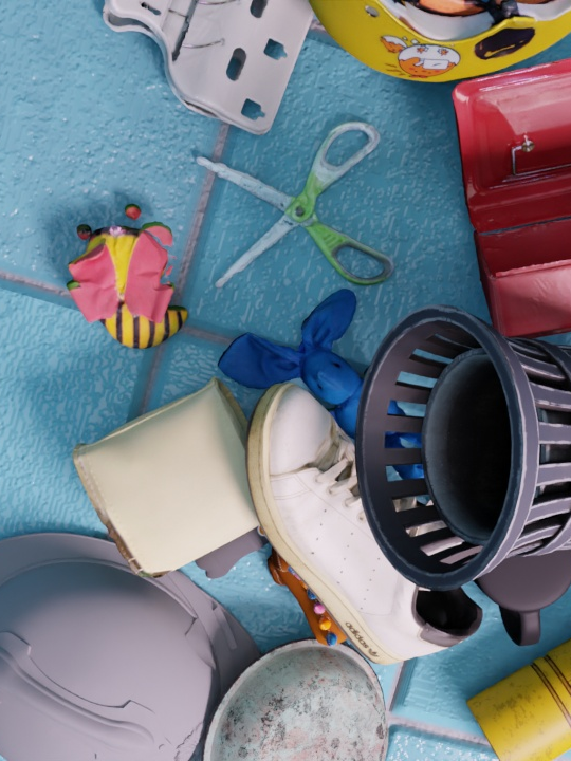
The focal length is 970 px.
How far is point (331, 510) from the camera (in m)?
0.63
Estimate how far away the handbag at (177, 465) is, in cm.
69.8
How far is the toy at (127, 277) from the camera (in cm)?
71.1
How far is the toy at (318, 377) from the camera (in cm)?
72.4
